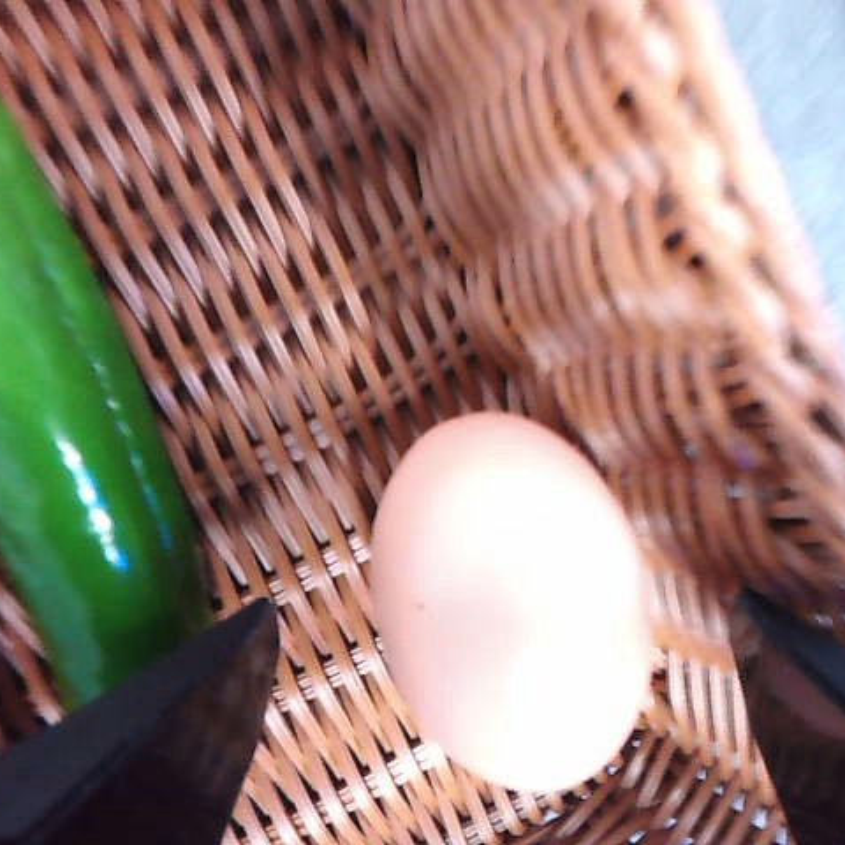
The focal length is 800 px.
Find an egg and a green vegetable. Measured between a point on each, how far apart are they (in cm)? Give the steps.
Egg: pixel (509, 599), depth ≈ 11.9 cm
Green vegetable: pixel (46, 440), depth ≈ 11.0 cm
Difference across the image ≈ 6.7 cm
Depth difference = 11.9 − 11.0 = 0.9 cm
Straight-line distance = √(difference across the image² + depth difference²) = √(6.7² + 0.9²) = 6.8 cm
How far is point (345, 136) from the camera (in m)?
0.141
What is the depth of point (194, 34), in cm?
13.5
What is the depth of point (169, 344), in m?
0.139
